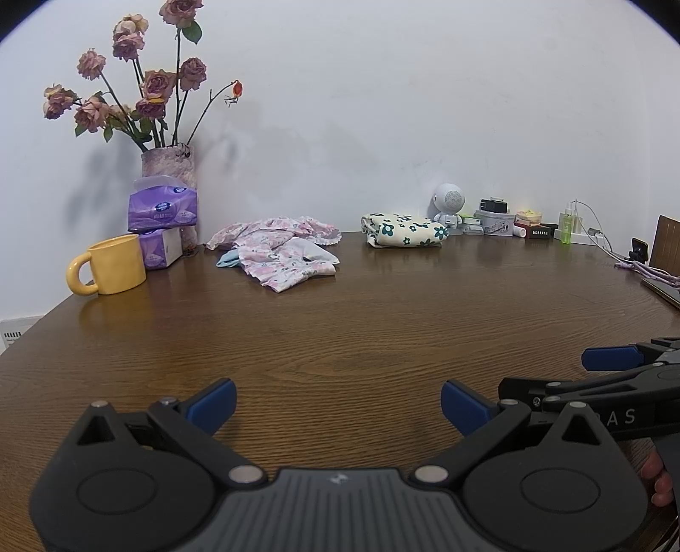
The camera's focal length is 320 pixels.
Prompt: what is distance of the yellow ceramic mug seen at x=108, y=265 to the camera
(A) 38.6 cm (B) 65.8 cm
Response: A

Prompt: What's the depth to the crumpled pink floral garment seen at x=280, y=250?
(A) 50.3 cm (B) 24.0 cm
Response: A

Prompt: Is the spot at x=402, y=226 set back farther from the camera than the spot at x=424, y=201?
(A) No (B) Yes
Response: A

